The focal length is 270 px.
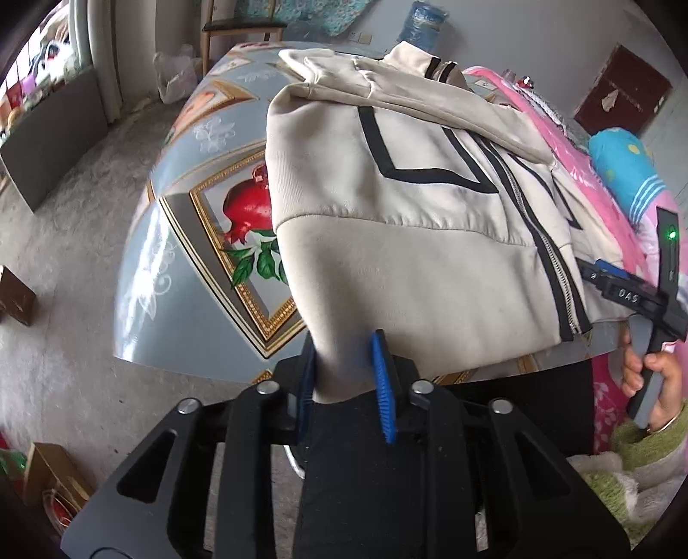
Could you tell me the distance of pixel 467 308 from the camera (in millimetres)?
141

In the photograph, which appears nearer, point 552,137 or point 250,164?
point 250,164

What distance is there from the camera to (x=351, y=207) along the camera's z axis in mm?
144

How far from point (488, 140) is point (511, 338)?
29.3cm

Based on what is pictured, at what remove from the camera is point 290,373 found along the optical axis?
0.09 metres

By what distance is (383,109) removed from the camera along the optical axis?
243 mm

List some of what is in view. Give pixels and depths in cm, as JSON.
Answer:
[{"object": "jacket", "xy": [409, 223], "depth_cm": 15.6}]

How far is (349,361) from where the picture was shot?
0.11 meters

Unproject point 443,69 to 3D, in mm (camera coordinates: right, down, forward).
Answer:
(180, -377, 353)

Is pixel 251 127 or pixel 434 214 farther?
pixel 251 127

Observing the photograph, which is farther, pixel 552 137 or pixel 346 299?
pixel 552 137

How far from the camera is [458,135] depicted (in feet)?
0.88

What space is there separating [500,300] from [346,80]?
281 mm

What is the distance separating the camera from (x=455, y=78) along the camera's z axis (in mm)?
379

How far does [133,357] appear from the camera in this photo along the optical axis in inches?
3.91

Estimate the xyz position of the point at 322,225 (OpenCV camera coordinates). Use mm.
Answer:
(-12, -25, 134)

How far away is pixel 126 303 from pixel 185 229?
2.30 inches

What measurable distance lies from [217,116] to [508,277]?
0.28 metres
